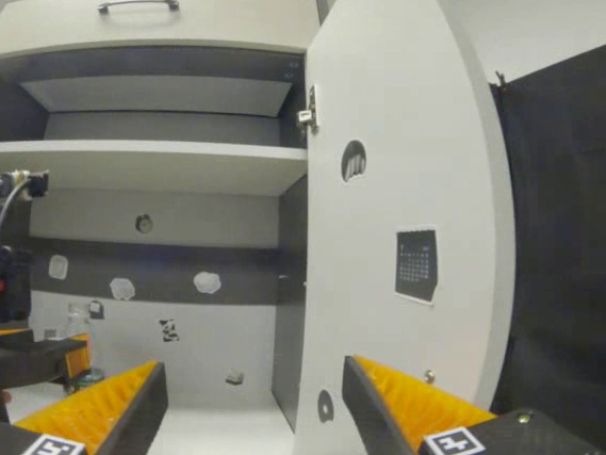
The z-distance from the camera to the point at (214, 19) is 16.9 centimeters.
The estimated depth of the point at (543, 172) from the camera is 81.2 centimeters.
The estimated depth of the point at (492, 33) from the camera is 102.9 centimeters.
